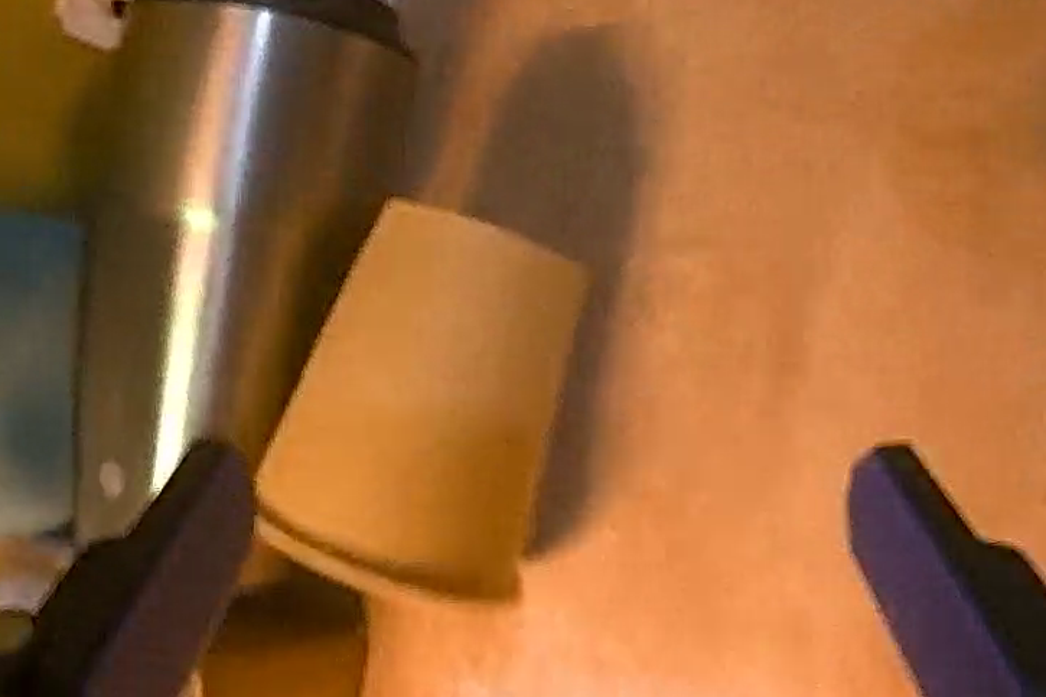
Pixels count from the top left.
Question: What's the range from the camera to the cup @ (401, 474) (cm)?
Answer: About 17.6 cm from the camera.

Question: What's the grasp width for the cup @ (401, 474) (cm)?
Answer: Around 5.6 cm across.

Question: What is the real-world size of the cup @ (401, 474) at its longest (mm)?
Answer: 81 mm, roughly.

